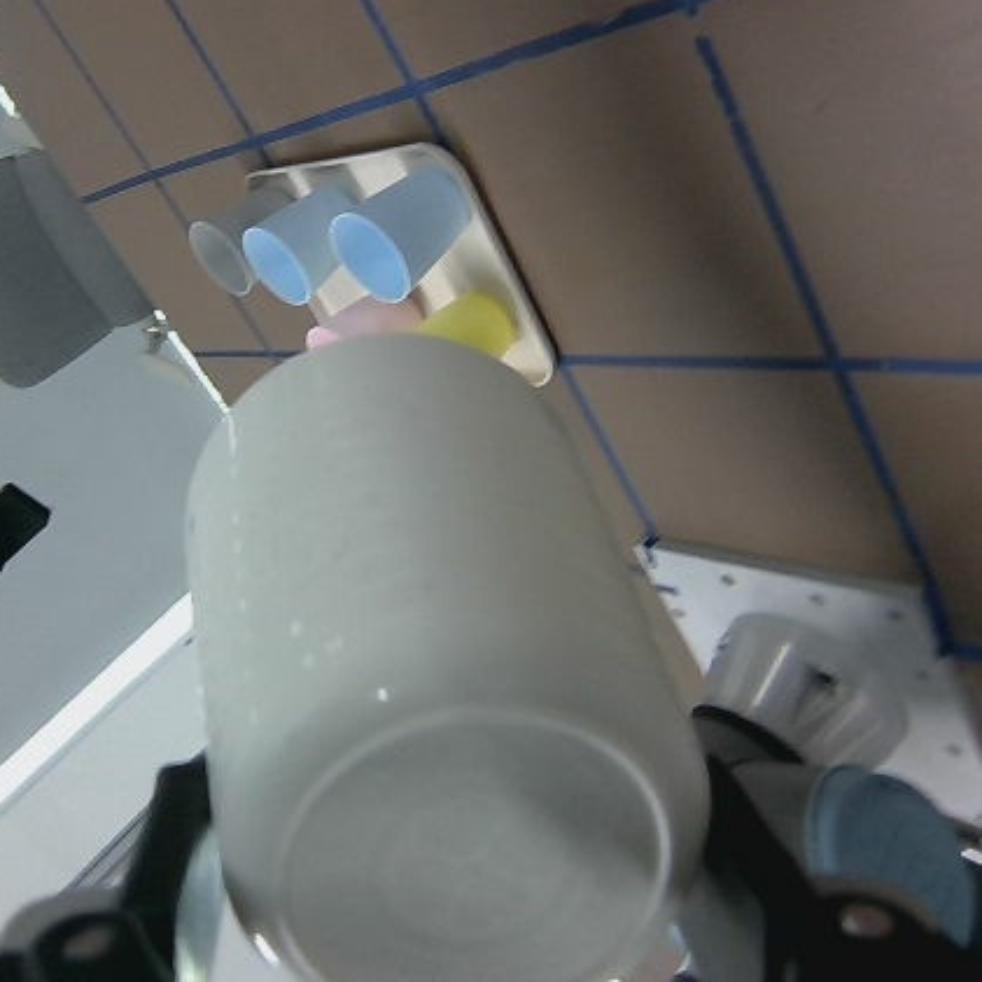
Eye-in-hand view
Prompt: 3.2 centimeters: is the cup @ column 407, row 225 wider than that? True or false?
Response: true

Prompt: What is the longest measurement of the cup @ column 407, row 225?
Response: 10.3 centimeters

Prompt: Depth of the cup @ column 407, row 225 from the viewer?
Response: 76.4 centimeters

